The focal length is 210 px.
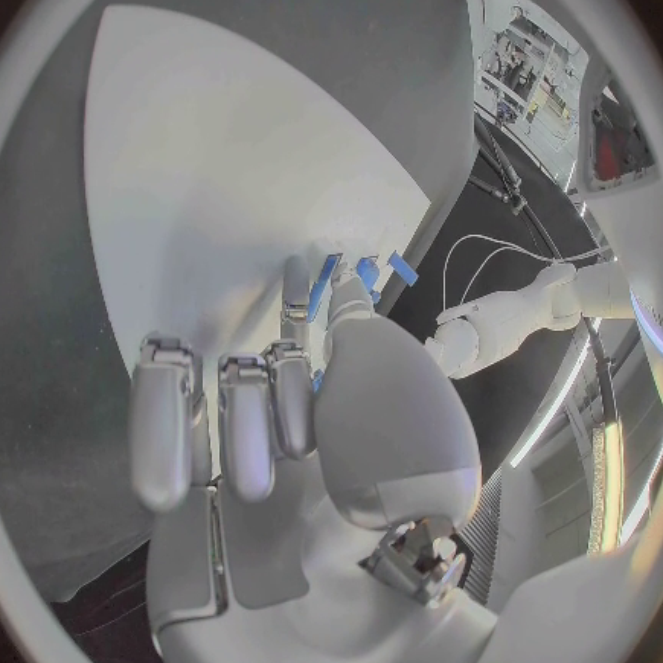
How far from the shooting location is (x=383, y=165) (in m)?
0.13

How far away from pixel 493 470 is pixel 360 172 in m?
1.40

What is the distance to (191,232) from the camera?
0.06 m

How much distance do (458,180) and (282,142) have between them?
51.5cm

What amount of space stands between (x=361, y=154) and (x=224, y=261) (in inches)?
3.69

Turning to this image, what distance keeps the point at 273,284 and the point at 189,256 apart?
57 millimetres

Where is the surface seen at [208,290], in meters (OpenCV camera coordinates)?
(-0.055, -0.015, 0.081)

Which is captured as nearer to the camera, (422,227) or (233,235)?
(233,235)

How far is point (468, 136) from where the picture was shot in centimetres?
25.9

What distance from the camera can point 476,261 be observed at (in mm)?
602

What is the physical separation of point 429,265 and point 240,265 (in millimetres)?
750

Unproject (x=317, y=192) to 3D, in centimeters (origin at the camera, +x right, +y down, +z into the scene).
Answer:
(-0.7, -5.9, 10.0)

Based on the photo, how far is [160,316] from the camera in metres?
0.07

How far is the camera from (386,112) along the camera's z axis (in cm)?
9.9

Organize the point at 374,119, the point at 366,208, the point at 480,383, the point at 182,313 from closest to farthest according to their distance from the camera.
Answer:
the point at 182,313
the point at 374,119
the point at 366,208
the point at 480,383

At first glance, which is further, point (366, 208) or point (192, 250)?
point (366, 208)

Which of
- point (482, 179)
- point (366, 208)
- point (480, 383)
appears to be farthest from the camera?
point (480, 383)

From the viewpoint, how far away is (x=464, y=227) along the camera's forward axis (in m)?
0.59

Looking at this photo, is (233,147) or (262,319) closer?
(233,147)

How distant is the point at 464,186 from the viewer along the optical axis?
524mm

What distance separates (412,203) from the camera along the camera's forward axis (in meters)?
0.23

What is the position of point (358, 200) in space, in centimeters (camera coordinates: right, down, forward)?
(2.0, -7.5, 13.5)

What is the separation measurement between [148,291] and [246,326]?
66 mm
